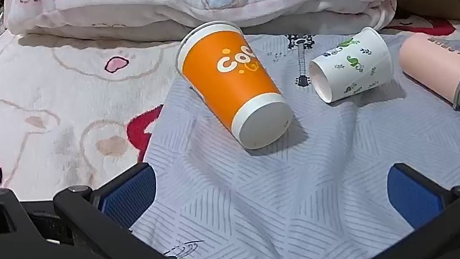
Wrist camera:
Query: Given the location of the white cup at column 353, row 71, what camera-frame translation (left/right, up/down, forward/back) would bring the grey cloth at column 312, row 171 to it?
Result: Right 54 mm; up 95 mm; forward 63 mm
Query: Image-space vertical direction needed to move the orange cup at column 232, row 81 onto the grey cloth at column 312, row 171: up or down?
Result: Down
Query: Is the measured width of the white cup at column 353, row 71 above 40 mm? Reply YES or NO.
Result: YES
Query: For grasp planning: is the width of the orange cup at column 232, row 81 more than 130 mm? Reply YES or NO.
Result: NO
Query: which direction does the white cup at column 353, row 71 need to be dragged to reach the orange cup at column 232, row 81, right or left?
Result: Left
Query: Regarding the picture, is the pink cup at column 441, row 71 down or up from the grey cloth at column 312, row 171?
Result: Up
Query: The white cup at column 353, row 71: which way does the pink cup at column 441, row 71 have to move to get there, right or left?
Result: Left
